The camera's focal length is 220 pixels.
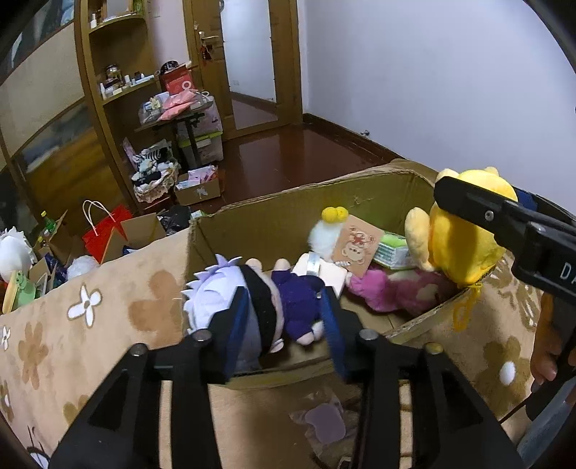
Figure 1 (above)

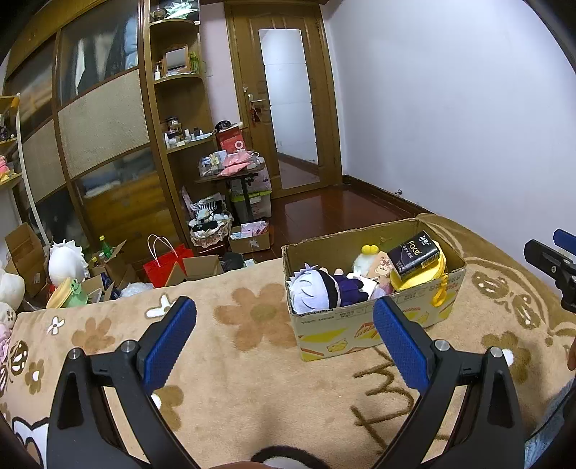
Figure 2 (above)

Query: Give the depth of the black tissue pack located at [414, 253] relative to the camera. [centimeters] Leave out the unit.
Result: 24.9
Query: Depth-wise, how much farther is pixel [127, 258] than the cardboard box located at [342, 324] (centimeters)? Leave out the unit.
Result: 103.8
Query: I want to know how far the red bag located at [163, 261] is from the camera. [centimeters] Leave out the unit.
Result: 85.0
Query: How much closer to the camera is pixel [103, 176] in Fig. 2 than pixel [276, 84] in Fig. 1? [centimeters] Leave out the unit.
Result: 53.5
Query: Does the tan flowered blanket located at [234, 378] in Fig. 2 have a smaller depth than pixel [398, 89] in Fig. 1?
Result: Yes
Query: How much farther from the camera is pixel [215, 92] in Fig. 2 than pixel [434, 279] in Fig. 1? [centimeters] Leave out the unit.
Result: 129.3
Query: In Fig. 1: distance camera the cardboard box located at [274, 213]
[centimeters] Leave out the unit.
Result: 21.0
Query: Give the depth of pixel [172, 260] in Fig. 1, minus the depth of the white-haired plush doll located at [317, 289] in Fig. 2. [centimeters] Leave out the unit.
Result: 4.6
